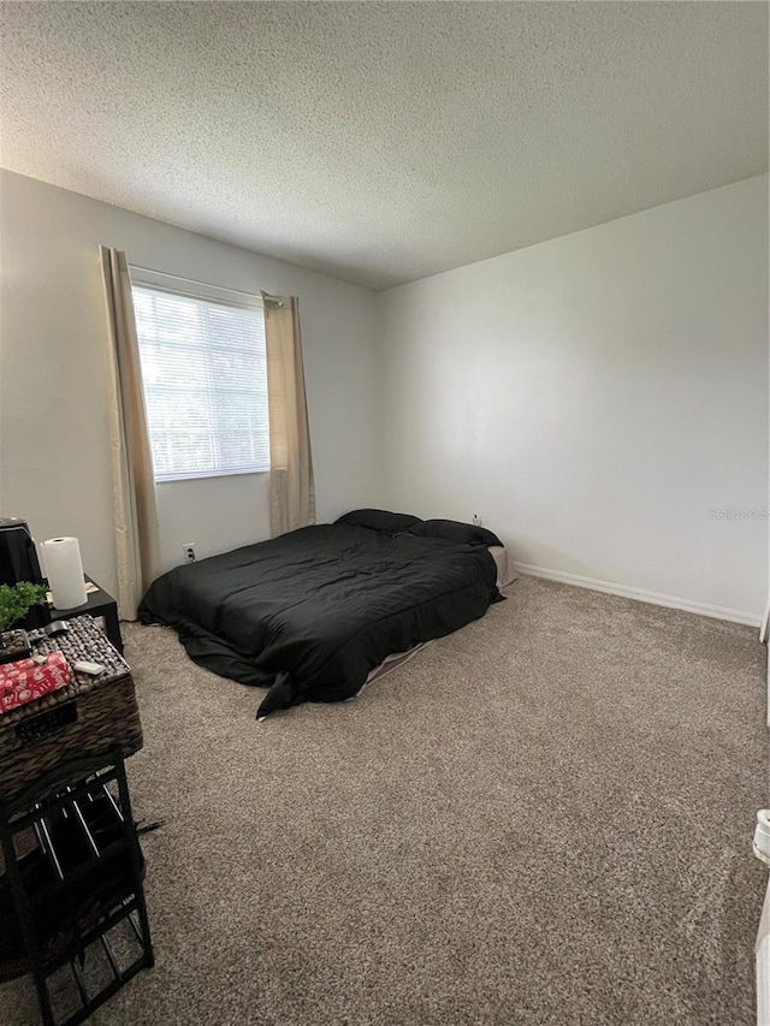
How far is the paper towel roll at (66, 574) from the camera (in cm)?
189.4
